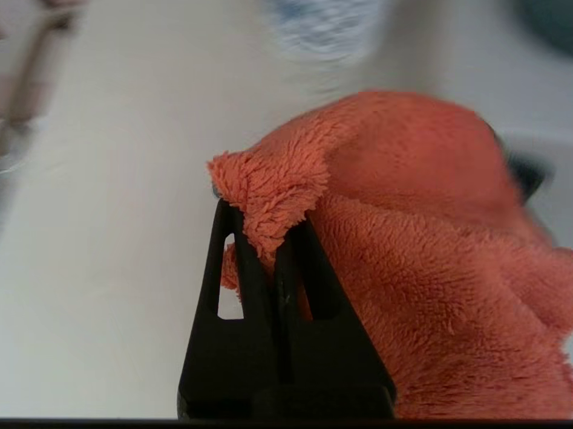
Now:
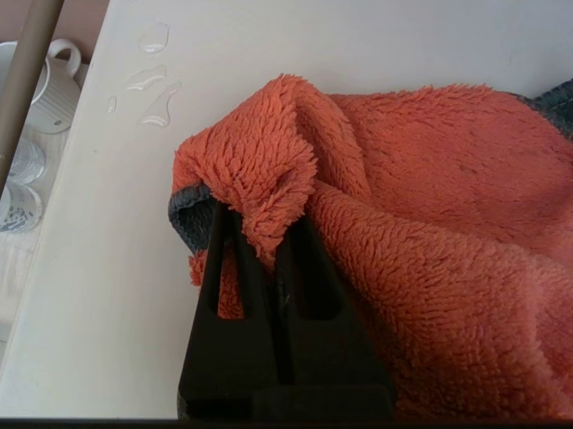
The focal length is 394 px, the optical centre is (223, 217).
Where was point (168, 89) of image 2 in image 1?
[77, 187]
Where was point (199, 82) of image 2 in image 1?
[94, 183]
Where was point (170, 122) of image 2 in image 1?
[77, 204]
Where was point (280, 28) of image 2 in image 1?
[138, 155]
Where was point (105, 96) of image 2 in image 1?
[44, 190]
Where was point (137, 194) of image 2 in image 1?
[57, 244]
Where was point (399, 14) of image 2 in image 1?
[199, 147]
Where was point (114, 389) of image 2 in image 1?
[37, 355]
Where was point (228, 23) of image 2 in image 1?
[111, 151]
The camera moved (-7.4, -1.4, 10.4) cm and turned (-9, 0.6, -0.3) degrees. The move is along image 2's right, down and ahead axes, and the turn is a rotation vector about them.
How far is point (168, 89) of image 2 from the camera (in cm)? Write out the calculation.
In image 1: (77, 187)
Lens distortion: small
With the camera's turn undone = (77, 187) rotated by (9, -0.6, 0.3) degrees = (69, 122)
Disparity in x = 69 - 168 = -99 px
Pixels from centre = 69 - 223 = -154 px
Depth = (focal length * move right - pixels from centre * move ahead) / disparity = (394 * (-7.4) - (-154) * 10.4) / (-99) = (-2915.6 - (-1601.6)) / (-99) = -1314 / (-99) = 13.3 cm
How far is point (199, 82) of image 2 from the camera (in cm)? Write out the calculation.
In image 1: (94, 183)
Lens distortion: small
With the camera's turn undone = (94, 183) rotated by (9, -0.6, 0.3) degrees = (86, 118)
Disparity in x = 86 - 199 = -113 px
Pixels from centre = 86 - 223 = -137 px
Depth = (focal length * move right - pixels from centre * move ahead) / disparity = (394 * (-7.4) - (-137) * 10.4) / (-113) = (-2915.6 - (-1424.8)) / (-113) = -1490.8 / (-113) = 13.2 cm
